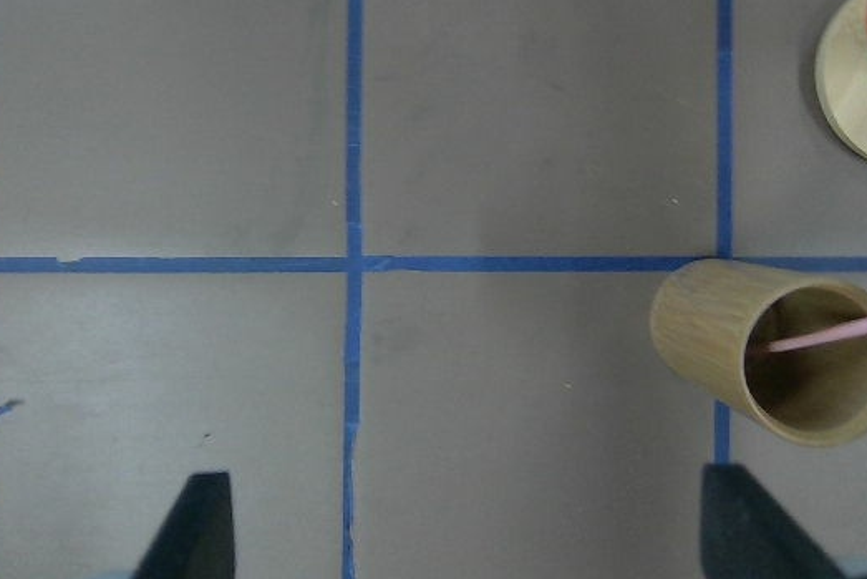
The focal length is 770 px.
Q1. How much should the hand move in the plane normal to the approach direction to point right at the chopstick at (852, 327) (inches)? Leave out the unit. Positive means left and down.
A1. -8.2, 1.0

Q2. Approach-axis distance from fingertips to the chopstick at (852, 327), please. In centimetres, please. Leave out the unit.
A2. 22.0

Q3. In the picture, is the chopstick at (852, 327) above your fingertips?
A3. yes

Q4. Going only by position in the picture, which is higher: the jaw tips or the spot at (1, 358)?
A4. the spot at (1, 358)

